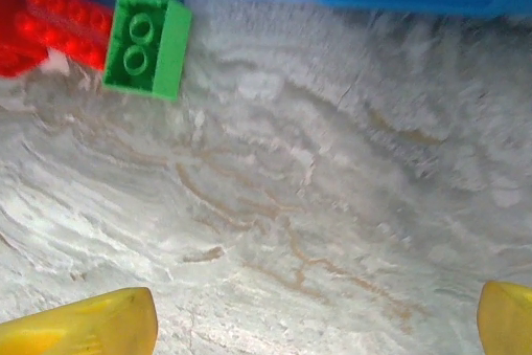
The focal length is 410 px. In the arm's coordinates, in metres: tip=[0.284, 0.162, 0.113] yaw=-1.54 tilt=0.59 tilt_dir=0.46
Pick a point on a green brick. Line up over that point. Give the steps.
Green brick: pixel (144, 46)
Spot straight below the gripper: (375, 246)
Error right in the image ≈ -0.109 m
Error up in the image ≈ 0.099 m
Image right, in the arm's axes = (cos(yaw), sin(yaw)) = (cos(-1.54), sin(-1.54)) = (0.031, -1.000)
Image up, in the arm's axes = (-sin(yaw), cos(yaw)) = (1.000, 0.031)
Move = error right × image right + error up × image up = -0.109 × (0.031, -1.000) + 0.099 × (1.000, 0.031) = (0.096, 0.112) m
New position = tip + move = (0.284, 0.162) + (0.096, 0.112) = (0.380, 0.274) m
Length of the move = √(0.096² + 0.112²) = 0.148 m
Lined up to begin with (within 0.02 m)? 0.148 ≥ 0.02, so no
